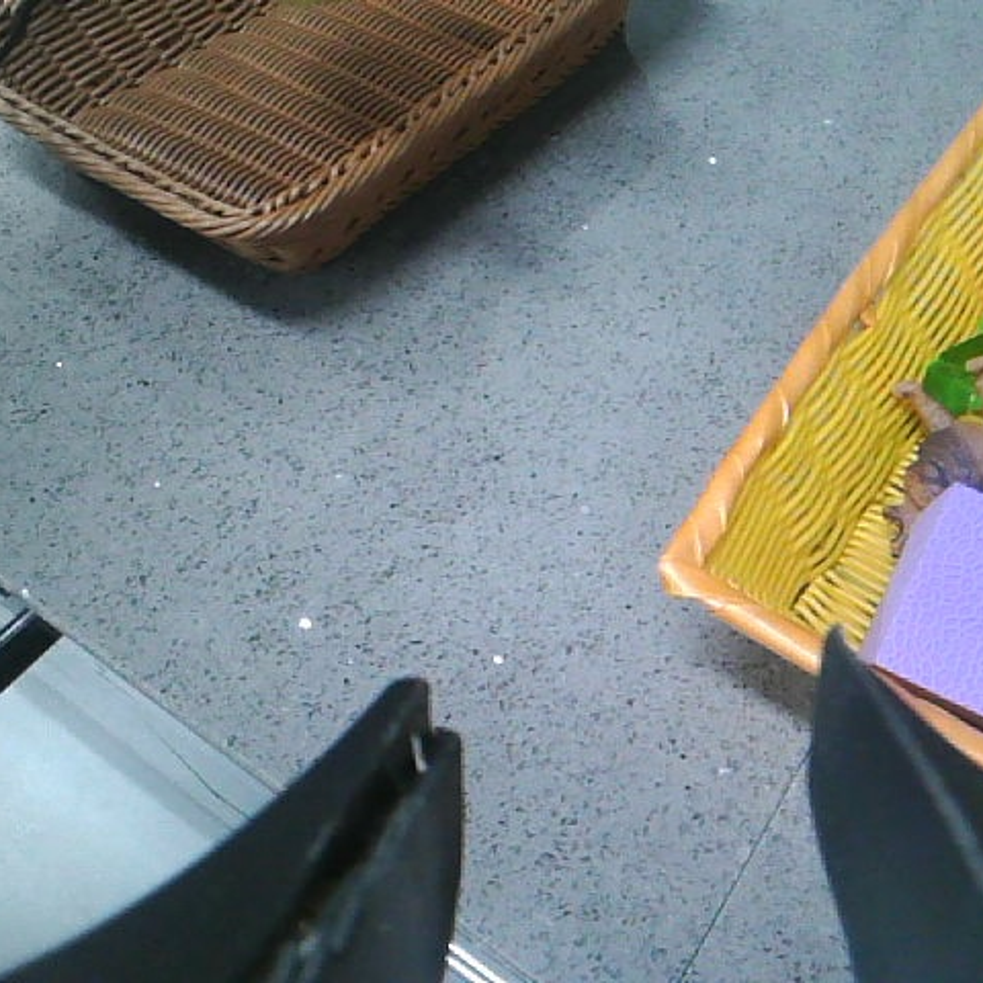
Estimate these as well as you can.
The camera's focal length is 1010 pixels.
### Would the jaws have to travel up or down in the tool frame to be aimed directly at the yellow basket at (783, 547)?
down

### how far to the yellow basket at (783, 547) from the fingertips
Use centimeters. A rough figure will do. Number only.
24

